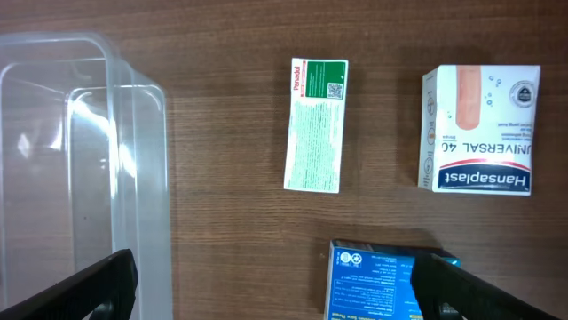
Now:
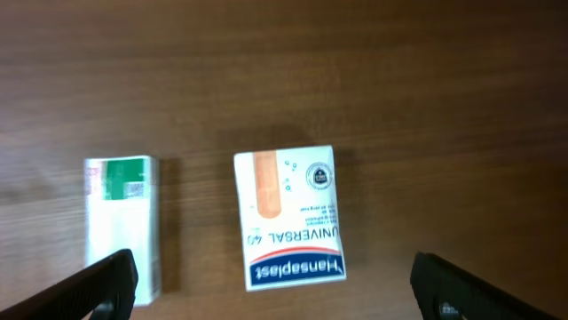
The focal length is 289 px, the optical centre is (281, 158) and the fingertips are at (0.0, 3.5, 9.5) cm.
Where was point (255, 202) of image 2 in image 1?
[454, 112]
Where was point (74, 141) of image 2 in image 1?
[269, 45]
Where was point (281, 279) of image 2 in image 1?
[468, 185]
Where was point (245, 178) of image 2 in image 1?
[447, 89]
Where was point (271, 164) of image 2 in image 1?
[474, 77]
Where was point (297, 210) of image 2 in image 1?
[495, 125]
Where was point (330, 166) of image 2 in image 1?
[535, 86]
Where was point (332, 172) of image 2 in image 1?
[536, 92]
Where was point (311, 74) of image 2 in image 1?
out of view
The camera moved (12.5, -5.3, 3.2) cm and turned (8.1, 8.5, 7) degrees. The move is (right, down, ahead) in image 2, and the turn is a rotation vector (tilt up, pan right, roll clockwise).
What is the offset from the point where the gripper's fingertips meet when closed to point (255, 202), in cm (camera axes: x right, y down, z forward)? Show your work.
Same point in image 1: (454, 112)
Lens distortion: small
Without the rotation = (454, 112) rotated by (-8.1, -8.5, -7) degrees = (394, 139)
Shift in x = 394 - 255 = 139 px
Pixels from centre = 394 - 281 = 113 px
Depth = (focal length * move right - pixels from centre * move ahead) / shift = (289 * 12.5 - 113 * 3.2) / 139 = (3612.5 - 361.6) / 139 = 3250.9 / 139 = 23.4 cm
Right of the camera = (x - centre x) * depth / focal length = (255 - 281) * 23.4 / 289 = -2.1 cm
Down from the camera = (y - centre y) * depth / focal length = (202 - 158) * 23.4 / 289 = 3.6 cm
Offset = (right, down, depth) - fingertips = (-2.1, 3.6, 23.4) - (0.0, 3.5, 9.5) = (-2.1, 0.1, 13.9) cm
If I closed now, would that point be between the fingertips? no
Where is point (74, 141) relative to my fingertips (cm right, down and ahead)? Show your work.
Same point in image 1: (269, 45)
Lens distortion: small
Without the rotation = (269, 45) rotated by (-8.1, -8.5, -7) degrees = (216, 93)
Shift in x = 216 - 74 = 142 px
Pixels from centre = 216 - 281 = -65 px
Depth = (focal length * move right - pixels from centre * move ahead) / shift = (289 * 12.5 - (-65) * 3.2) / 142 = (3612.5 - (-208)) / 142 = 3820.5 / 142 = 26.9 cm
Right of the camera: about -19.5 cm
Down from the camera: about -1.6 cm
Offset = (right, down, depth) - fingertips = (-19.5, -1.6, 26.9) - (0.0, 3.5, 9.5) = (-19.5, -5.1, 17.4) cm
If I closed now, would that point be between the fingertips? no
